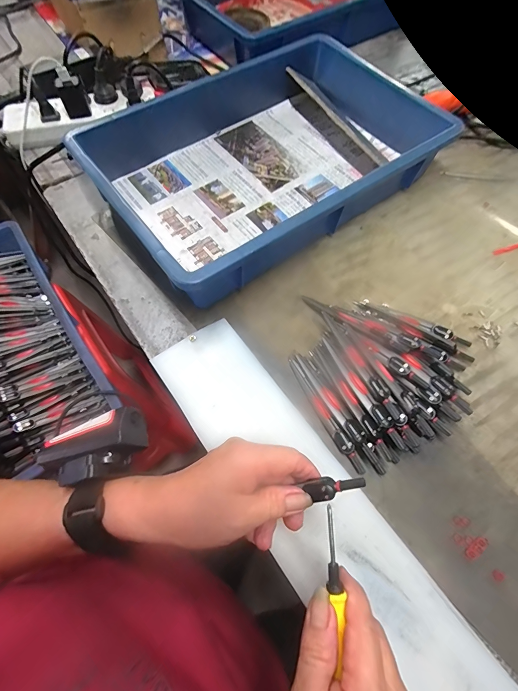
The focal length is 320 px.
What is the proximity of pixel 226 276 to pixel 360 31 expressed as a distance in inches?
25.41

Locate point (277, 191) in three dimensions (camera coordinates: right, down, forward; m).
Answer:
(0.026, -0.218, 0.456)

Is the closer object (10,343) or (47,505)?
(47,505)

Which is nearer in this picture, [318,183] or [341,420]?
[341,420]

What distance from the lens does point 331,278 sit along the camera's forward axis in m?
0.405

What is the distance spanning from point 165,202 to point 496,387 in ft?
1.526

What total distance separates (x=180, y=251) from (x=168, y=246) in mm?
15

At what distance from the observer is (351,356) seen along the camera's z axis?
0.322 m

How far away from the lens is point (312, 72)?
0.525 metres

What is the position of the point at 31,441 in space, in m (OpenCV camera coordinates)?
(-0.291, 0.123, 0.413)

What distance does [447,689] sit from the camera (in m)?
0.235

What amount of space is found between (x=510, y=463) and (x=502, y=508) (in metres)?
0.045

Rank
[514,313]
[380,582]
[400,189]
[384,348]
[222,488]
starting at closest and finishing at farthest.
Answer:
[222,488], [380,582], [384,348], [514,313], [400,189]

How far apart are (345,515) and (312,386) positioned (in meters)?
0.120

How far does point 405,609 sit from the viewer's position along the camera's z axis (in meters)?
0.253

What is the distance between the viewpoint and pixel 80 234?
16.73 inches

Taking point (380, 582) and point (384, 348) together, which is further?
point (384, 348)

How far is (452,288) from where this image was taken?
0.399 metres

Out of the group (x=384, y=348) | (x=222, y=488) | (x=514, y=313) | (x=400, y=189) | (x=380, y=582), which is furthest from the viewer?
(x=400, y=189)

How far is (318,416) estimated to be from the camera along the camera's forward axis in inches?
12.64

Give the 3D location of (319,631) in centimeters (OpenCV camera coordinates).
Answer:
(3.6, 17.0, 19.1)

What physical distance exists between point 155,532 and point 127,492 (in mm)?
33

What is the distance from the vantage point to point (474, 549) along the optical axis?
0.916ft
